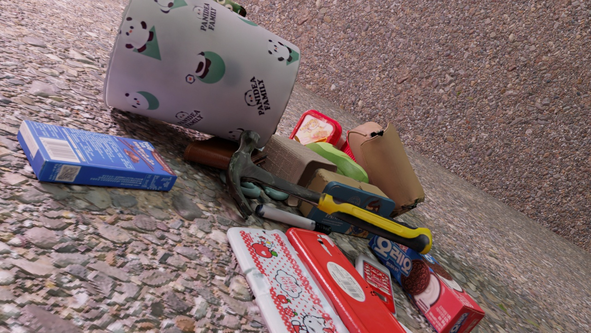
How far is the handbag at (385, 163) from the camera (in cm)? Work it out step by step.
Edges: (364, 122), (406, 212)
Real span ≈ 20.1 cm
Span in pixels = √((406 - 364)² + (212 - 122)²) = 99 px
Focal length ≈ 420 px
Distance from the camera = focal length · real span / span in pixels = 420 · 20.1 / 99 = 85.3 cm
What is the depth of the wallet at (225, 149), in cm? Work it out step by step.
Edges: (190, 142), (263, 161)
Real span ≈ 12.2 cm
Span in pixels = √((263 - 190)² + (161 - 142)²) = 75 px
Distance from the camera = focal length · real span / span in pixels = 420 · 12.2 / 75 = 68.3 cm
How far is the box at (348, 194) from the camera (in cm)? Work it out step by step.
Edges: (314, 174), (391, 213)
Real span ≈ 14.8 cm
Span in pixels = √((391 - 314)² + (213 - 174)²) = 86 px
Distance from the camera = focal length · real span / span in pixels = 420 · 14.8 / 86 = 72.3 cm
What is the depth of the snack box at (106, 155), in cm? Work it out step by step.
Edges: (22, 148), (176, 175)
Real span ≈ 18.3 cm
Span in pixels = √((176 - 22)² + (175 - 148)²) = 156 px
Distance from the camera = focal length · real span / span in pixels = 420 · 18.3 / 156 = 49.3 cm
